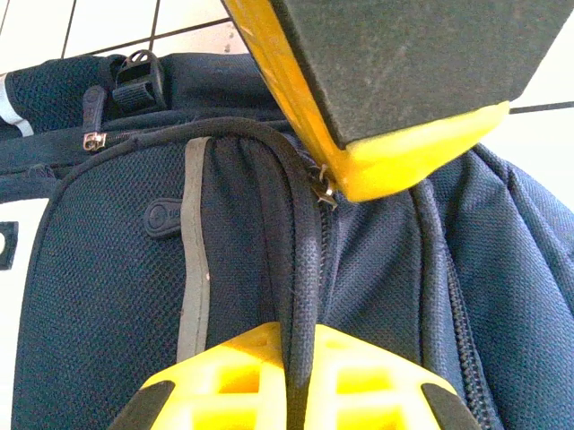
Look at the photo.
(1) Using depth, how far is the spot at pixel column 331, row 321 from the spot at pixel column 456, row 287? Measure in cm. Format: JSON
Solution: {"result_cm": 4.1}
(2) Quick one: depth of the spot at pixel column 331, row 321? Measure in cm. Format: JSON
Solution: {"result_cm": 10.9}
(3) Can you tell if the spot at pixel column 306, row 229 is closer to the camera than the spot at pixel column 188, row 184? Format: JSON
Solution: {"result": true}
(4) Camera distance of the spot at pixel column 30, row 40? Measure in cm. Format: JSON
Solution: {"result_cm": 33.8}
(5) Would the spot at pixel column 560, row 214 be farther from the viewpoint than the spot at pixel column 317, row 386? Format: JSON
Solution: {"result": true}
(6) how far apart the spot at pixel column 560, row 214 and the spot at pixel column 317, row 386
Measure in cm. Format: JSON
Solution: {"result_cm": 11.9}
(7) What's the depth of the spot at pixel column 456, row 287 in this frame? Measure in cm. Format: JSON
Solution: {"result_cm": 11.2}
